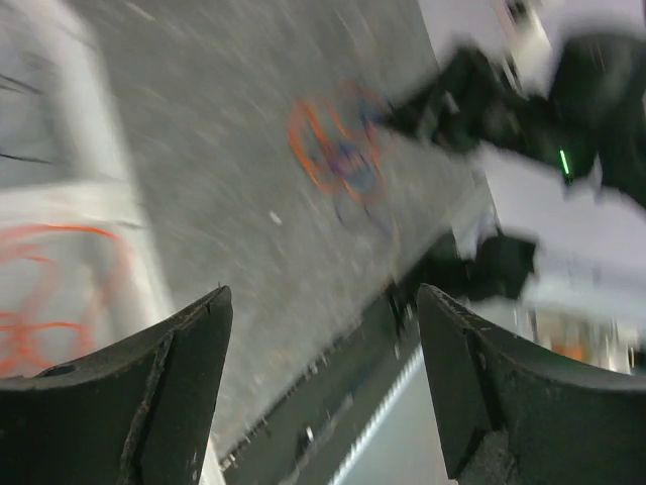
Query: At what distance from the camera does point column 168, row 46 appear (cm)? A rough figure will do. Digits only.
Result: 33
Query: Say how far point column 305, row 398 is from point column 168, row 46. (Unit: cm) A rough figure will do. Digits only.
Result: 35
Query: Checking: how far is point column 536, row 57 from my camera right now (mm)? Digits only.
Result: 361
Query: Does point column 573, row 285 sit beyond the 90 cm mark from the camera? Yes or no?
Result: No
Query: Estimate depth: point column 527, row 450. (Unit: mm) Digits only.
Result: 68
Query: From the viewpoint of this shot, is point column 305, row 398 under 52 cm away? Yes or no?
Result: Yes
